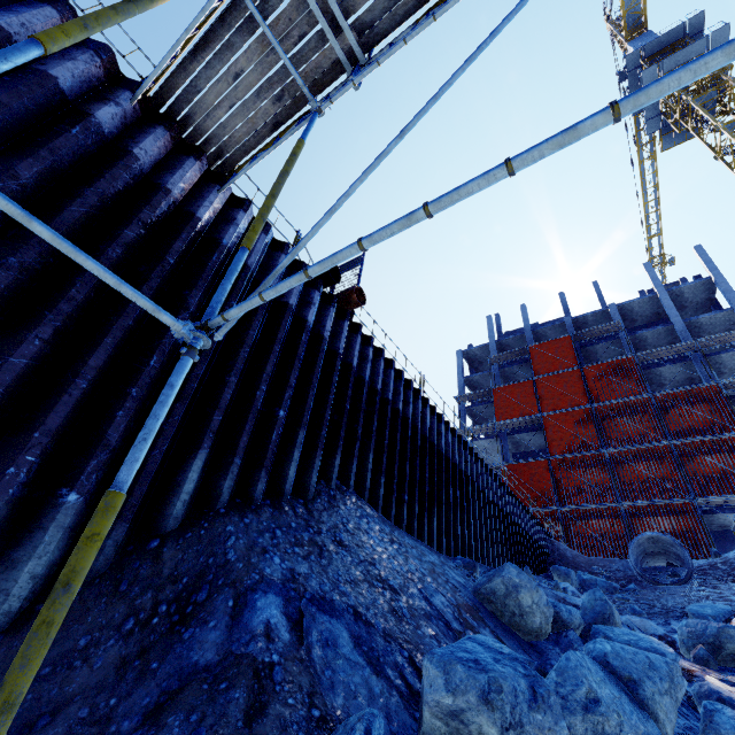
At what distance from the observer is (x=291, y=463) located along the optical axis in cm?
571

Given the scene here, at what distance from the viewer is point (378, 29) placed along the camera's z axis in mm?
4504

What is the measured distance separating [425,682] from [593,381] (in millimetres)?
34262

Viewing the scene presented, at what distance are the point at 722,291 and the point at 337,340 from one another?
129 feet

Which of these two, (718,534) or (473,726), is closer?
(473,726)

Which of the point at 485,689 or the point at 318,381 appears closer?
the point at 485,689

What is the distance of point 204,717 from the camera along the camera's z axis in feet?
7.82

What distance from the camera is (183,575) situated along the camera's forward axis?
3586 millimetres

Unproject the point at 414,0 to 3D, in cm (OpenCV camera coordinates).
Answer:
(54, -426, 427)

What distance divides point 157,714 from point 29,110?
5.80 meters

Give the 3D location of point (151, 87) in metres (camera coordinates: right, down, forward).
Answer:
(-3.07, -3.97, 5.21)

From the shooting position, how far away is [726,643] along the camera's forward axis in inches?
311

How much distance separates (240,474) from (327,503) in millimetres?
1566

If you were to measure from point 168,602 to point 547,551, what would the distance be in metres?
19.6

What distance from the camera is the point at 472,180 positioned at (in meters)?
1.48

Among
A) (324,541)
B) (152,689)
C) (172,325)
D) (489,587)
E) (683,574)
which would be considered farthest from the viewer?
(683,574)

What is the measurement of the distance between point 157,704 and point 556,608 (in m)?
7.18

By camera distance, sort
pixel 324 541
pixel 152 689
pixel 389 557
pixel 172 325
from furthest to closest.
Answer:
pixel 389 557
pixel 324 541
pixel 152 689
pixel 172 325

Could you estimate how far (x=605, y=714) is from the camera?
392cm

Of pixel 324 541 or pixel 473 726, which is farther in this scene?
pixel 324 541

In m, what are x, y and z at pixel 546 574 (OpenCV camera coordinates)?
(7.66, 8.89, 15.76)

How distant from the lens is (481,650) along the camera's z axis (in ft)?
9.70

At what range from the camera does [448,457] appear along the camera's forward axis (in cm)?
1102
